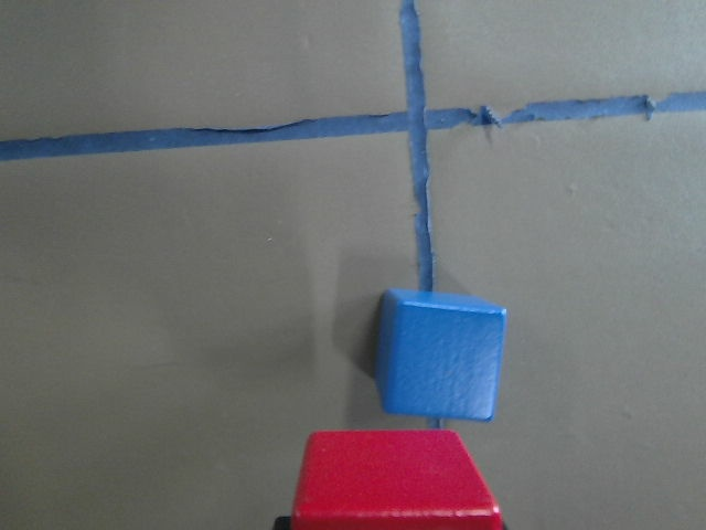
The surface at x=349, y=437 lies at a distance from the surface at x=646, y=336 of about 20.1 cm.
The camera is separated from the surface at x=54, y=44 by 25.2 cm.
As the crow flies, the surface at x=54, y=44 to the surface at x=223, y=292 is 14.7 cm.
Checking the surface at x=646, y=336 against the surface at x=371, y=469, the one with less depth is the surface at x=371, y=469.
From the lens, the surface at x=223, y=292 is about 26.4 cm away.
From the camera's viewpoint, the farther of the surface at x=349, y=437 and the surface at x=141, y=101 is the surface at x=141, y=101.
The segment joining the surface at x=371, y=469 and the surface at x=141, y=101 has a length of 21.1 cm.
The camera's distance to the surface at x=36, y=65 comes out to 25.2 cm.
